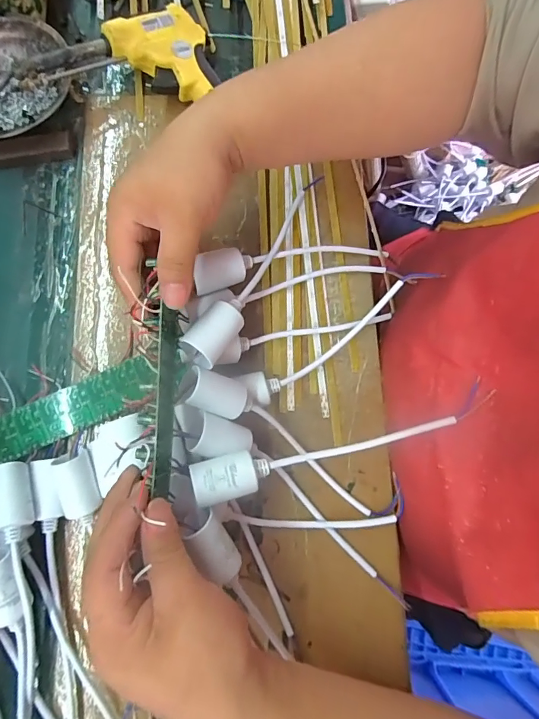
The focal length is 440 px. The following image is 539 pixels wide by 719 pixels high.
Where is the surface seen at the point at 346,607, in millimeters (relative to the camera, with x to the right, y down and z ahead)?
(57, 188, 363)

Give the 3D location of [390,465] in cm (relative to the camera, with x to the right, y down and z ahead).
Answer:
(9.5, 8.3, 36.9)

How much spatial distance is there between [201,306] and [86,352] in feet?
0.375

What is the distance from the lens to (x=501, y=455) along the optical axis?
11.08 inches

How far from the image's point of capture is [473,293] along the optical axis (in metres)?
0.303

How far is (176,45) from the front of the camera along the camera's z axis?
36.7 cm

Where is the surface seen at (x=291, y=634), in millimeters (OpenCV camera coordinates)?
(14, 197, 340)

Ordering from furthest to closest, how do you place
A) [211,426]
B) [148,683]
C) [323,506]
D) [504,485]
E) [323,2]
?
[323,2] > [323,506] > [211,426] > [504,485] > [148,683]

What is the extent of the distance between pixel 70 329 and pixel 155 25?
286 mm

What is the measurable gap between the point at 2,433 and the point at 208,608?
0.214 meters

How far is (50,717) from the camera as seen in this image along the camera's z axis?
326mm

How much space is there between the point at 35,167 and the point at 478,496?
1.459ft

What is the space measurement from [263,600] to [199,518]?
92 millimetres

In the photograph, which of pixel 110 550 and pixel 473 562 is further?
pixel 473 562

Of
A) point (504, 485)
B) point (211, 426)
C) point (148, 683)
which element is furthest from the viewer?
point (211, 426)

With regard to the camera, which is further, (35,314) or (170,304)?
(35,314)

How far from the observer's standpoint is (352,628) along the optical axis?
35.9 centimetres

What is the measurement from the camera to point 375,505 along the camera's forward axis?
0.366m

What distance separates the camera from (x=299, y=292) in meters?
0.382

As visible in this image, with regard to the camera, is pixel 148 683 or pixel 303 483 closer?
pixel 148 683

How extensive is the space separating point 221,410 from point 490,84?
289mm

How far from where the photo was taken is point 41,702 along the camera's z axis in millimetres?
327

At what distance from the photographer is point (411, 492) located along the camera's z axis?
35.5cm
